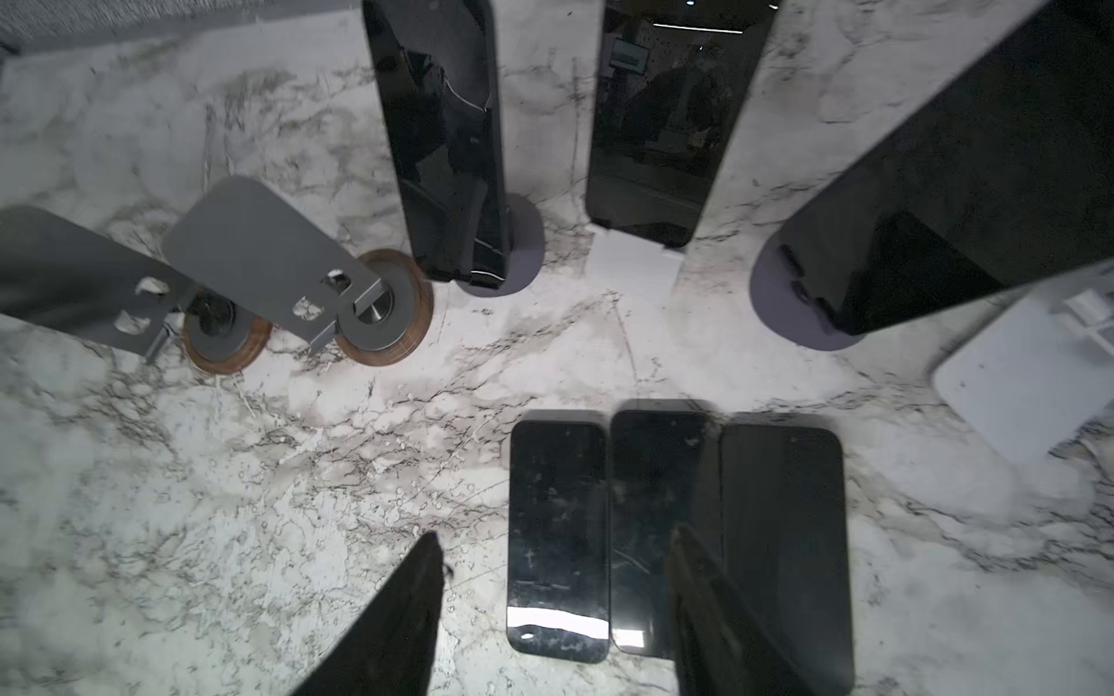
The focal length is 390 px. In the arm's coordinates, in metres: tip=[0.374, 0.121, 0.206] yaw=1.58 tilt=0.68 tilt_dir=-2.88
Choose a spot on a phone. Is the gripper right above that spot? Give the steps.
Phone: at (559, 453)
Going straight down, the gripper lands at: (587, 461)
Error right in the image ≈ -0.021 m
Error up in the image ≈ 0.005 m
Image right, in the arm's axes = (cos(yaw), sin(yaw)) = (cos(1.58), sin(1.58)) = (-0.009, 1.000)
Image up, in the arm's axes = (-sin(yaw), cos(yaw)) = (-1.000, -0.009)
Move = error right × image right + error up × image up = -0.021 × (-0.009, 1.000) + 0.005 × (-1.000, -0.009) = (-0.005, -0.021) m
Goal = tip + move = (0.374, 0.121) + (-0.005, -0.021) = (0.369, 0.100) m
Distance to move = √((-0.005)² + (-0.021)²) = 0.022 m
Lined up (within 0.02 m)? 0.022 ≥ 0.02, so no
